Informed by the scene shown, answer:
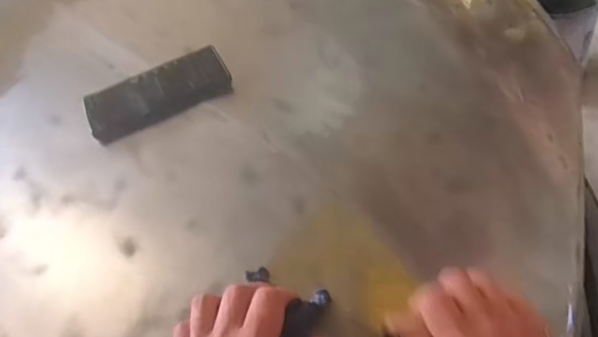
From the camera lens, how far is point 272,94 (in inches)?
24.26

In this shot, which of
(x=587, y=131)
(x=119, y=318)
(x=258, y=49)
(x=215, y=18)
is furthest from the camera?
(x=587, y=131)

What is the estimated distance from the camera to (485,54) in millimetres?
663

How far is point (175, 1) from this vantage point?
79.5cm

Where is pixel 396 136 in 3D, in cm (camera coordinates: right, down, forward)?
(10.2, -3.3, 56.7)

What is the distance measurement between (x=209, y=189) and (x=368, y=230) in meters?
0.164

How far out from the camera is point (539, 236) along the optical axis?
0.497 metres

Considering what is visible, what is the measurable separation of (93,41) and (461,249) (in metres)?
0.557

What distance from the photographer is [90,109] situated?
2.064 feet

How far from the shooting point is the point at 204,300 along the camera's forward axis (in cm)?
40.1

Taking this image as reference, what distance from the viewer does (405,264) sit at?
1.536 ft

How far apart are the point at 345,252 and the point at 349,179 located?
78 millimetres

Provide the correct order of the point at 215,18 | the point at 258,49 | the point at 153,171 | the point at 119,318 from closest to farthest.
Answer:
the point at 119,318
the point at 153,171
the point at 258,49
the point at 215,18

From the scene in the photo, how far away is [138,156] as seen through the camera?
23.22 inches

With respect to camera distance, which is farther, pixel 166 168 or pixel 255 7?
pixel 255 7

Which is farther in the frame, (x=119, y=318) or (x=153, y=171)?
(x=153, y=171)

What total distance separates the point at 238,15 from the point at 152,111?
211 millimetres

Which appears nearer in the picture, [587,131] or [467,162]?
[467,162]

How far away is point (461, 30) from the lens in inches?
27.05

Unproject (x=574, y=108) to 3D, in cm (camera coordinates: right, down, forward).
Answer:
(31.5, -6.9, 62.3)

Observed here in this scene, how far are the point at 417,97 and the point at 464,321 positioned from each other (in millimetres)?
290

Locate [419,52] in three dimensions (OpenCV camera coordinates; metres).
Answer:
(0.145, -0.139, 0.653)

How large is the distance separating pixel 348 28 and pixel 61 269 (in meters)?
0.432
